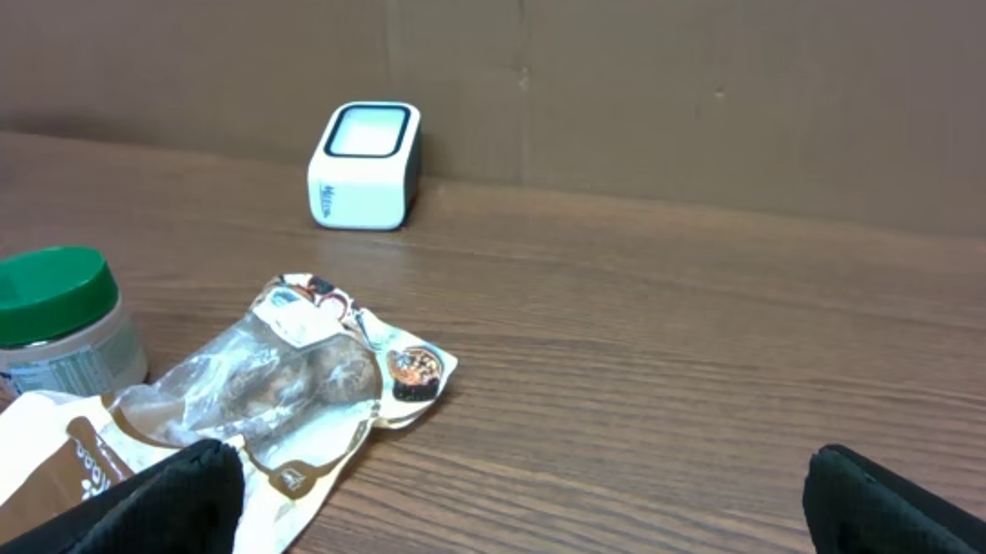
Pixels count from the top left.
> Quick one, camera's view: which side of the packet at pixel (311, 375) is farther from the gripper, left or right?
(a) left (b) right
a
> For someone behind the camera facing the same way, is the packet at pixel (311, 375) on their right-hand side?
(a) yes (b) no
b
